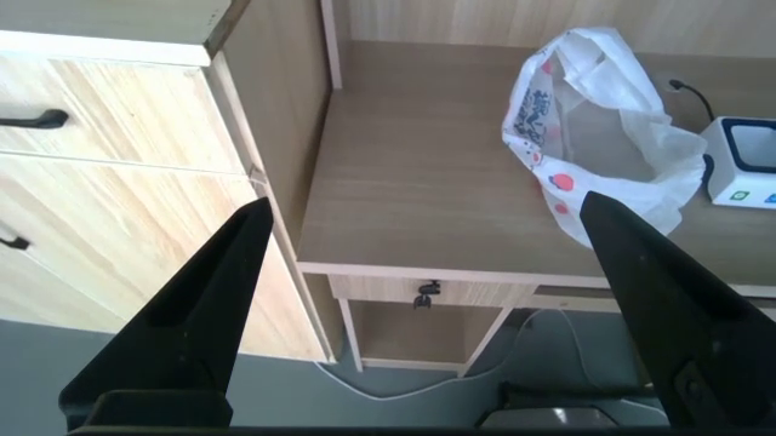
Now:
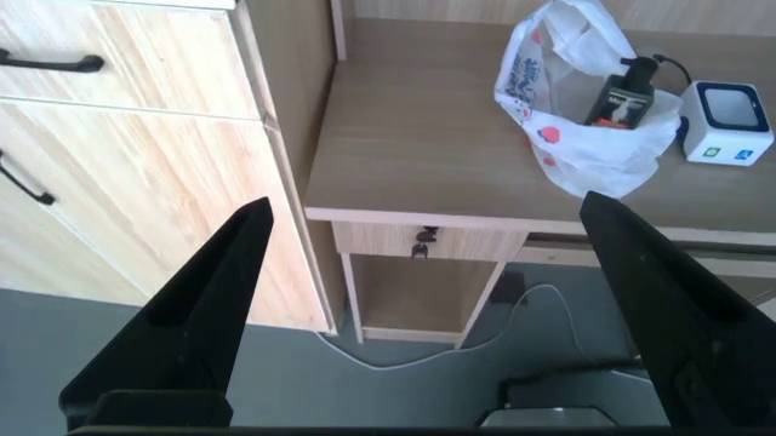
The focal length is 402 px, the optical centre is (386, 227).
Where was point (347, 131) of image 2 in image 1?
[343, 172]
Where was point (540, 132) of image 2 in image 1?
[551, 179]
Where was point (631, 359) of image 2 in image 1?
[641, 387]
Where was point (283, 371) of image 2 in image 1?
[279, 402]
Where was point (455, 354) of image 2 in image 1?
[458, 382]
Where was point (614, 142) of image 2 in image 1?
[632, 194]
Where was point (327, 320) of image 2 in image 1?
[325, 351]
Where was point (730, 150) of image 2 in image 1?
[760, 194]
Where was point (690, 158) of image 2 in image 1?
[716, 201]
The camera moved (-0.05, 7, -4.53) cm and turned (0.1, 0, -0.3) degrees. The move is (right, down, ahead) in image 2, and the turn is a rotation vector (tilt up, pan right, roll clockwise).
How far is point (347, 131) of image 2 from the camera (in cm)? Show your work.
Same point in image 1: (343, 172)
Lens distortion: small
Corrected for the turn = (343, 172) rotated by (-0.1, 0, 0.3) degrees = (343, 172)
Shift in y = 172 - 131 = 41 px
Pixels from centre = 172 - 227 = -55 px
Depth = (focal length · move down - pixels from centre · move ahead) / shift = (402 · 7 - (-55) · (-4.53)) / 41 = (2814 - 249.15) / 41 = 2564.85 / 41 = 62.6 cm
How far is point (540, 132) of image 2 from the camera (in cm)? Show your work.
Same point in image 1: (551, 179)
Lens distortion: small
Corrected for the turn = (551, 179) rotated by (-0.1, 0, 0.3) degrees = (551, 181)
Shift in y = 181 - 132 = 49 px
Pixels from centre = 181 - 227 = -46 px
Depth = (focal length · move down - pixels from centre · move ahead) / shift = (402 · 7 - (-46) · (-4.53)) / 49 = (2814 - 208.38) / 49 = 2605.62 / 49 = 53.2 cm
